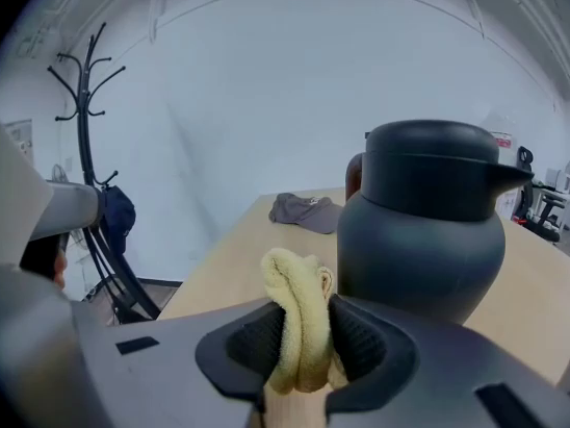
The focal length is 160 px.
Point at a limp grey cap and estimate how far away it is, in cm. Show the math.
Position in the image: (317, 215)
Endpoints: (301, 226), (308, 198)
Apparent size = √((308 - 301)² + (226 - 198)²) = 29 px
True size ≈ 8.8 cm
Distance = focal length × true size / apparent size = 160 × 8.8 / 29 = 48.6 cm
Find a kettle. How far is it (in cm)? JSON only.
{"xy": [421, 242], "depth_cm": 7.3}
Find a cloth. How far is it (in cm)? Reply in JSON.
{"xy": [301, 284], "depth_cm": 8.7}
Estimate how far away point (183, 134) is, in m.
0.754
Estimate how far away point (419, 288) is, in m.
0.084
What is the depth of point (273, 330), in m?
0.081
